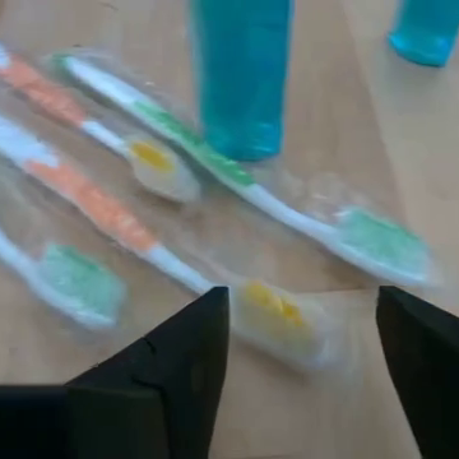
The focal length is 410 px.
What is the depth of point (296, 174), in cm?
16.0
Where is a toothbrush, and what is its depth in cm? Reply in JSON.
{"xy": [163, 174], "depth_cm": 15.7}
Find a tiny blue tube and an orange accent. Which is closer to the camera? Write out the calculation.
Tiny blue tube: pixel (240, 26), depth: about 11.5 cm
Orange accent: pixel (112, 217), depth: about 14.5 cm
Compare the depths: 11.5 < 14.5
Answer: tiny blue tube
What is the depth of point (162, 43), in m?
0.21
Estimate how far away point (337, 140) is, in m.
0.17
